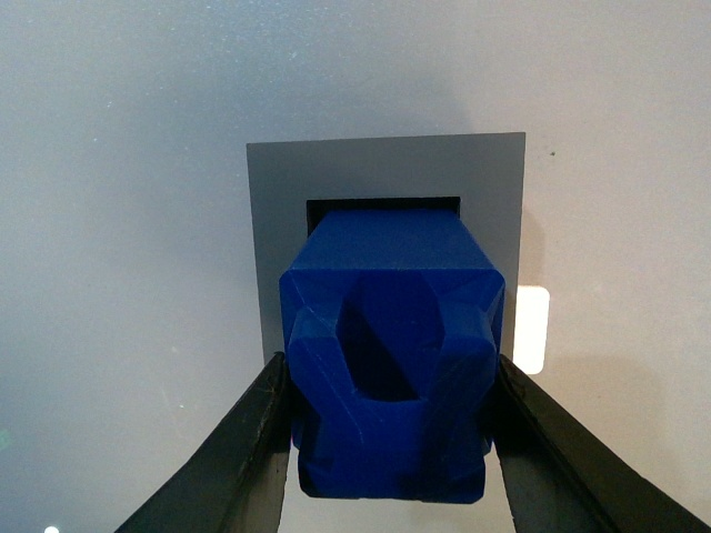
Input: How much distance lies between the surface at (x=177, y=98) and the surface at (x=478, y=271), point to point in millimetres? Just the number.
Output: 199
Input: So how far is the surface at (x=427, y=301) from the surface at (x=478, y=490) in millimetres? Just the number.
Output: 37
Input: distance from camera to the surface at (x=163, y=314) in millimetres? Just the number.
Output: 249
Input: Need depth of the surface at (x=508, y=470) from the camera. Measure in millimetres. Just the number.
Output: 87
